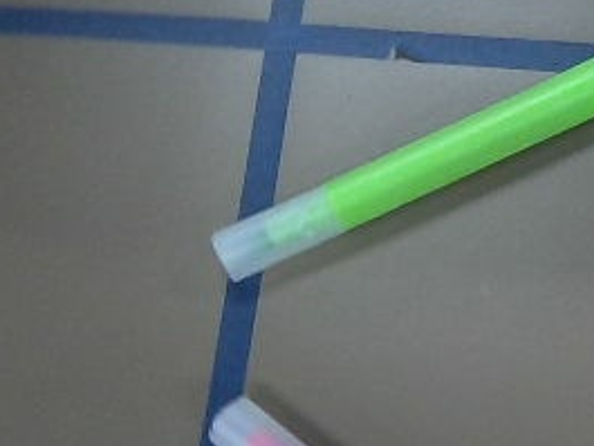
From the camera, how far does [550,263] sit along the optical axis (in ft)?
0.96

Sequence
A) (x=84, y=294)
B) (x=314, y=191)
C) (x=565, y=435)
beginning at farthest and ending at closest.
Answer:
(x=84, y=294) → (x=314, y=191) → (x=565, y=435)

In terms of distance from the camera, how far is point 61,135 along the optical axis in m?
0.34

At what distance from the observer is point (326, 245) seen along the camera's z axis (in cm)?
31.0

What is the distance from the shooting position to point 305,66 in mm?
330

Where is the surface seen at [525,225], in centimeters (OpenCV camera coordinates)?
(6.6, 0.0, 29.9)

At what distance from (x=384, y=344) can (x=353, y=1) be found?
110 millimetres

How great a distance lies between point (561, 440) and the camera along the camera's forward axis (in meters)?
0.28

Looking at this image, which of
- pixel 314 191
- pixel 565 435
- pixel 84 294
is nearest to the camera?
pixel 565 435

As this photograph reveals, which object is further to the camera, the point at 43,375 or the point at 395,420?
the point at 43,375

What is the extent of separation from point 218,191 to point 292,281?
37 mm

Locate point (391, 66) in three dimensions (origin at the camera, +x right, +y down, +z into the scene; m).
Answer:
(0.029, -0.048, 0.324)

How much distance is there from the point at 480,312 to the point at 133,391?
10.3 centimetres

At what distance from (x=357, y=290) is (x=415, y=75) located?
69 millimetres

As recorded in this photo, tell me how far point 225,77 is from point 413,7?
0.203 ft

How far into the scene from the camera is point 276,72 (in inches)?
13.04

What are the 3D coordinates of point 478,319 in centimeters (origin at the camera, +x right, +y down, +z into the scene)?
(5.1, 2.7, 29.3)

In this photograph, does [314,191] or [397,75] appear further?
[397,75]

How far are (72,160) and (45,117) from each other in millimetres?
18

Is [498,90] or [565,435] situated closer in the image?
[565,435]

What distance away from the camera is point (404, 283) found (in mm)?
301

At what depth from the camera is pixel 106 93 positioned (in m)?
0.34

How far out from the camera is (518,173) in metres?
0.30
